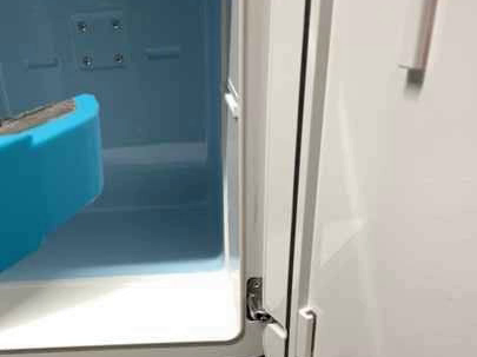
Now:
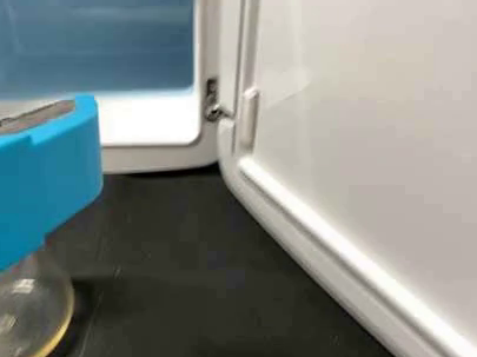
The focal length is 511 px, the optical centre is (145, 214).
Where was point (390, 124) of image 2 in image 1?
out of view
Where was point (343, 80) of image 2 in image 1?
[439, 348]
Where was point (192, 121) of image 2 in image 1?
[228, 305]
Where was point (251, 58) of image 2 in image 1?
[306, 277]
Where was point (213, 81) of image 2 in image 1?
[257, 279]
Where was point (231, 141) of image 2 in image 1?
[283, 353]
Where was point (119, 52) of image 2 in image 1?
[135, 208]
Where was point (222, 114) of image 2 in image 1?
[269, 319]
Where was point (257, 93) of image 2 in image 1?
[314, 315]
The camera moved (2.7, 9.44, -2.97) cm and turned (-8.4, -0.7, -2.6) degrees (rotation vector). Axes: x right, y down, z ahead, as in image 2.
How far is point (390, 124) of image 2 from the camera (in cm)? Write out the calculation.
Match in image 1: out of view, so can't triangulate
Depth: about 22.9 cm
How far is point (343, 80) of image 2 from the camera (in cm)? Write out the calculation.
Match in image 1: (439, 348)
Lens distortion: too large to triangulate
Depth: about 25.1 cm
